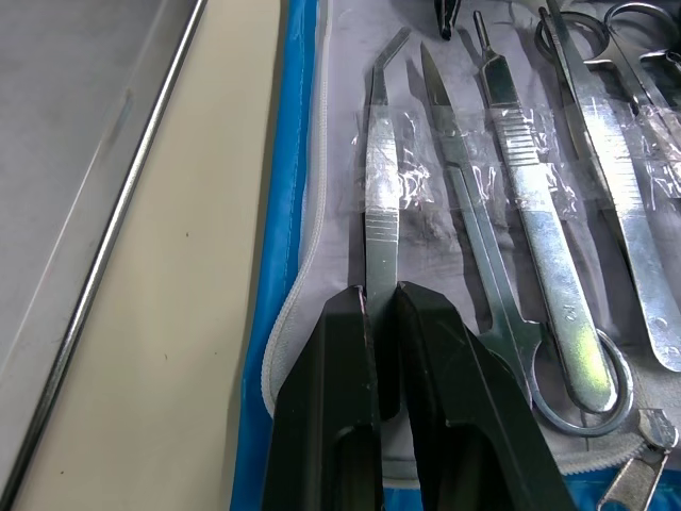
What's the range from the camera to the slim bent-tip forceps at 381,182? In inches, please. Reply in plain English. The slim bent-tip forceps at 381,182 appears at a camera distance of 4.4 inches.
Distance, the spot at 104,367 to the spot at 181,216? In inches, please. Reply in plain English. The estimated distance from the spot at 181,216 to the spot at 104,367 is 1.8 inches.
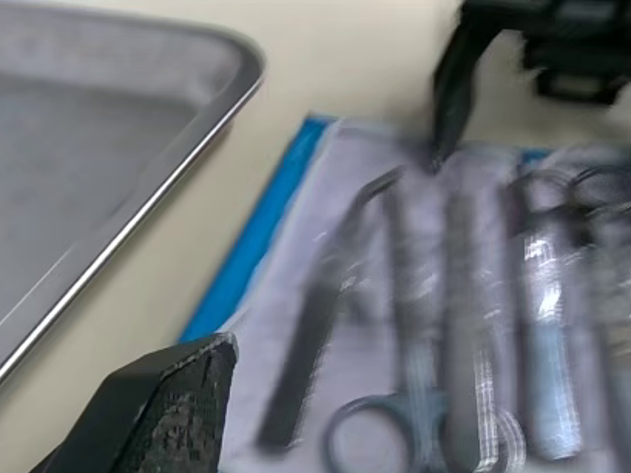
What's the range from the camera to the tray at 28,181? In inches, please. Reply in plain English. The tray at 28,181 appears at a camera distance of 10.3 inches.
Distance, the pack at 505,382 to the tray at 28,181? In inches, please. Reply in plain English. The estimated distance from the tray at 28,181 to the pack at 505,382 is 8.1 inches.
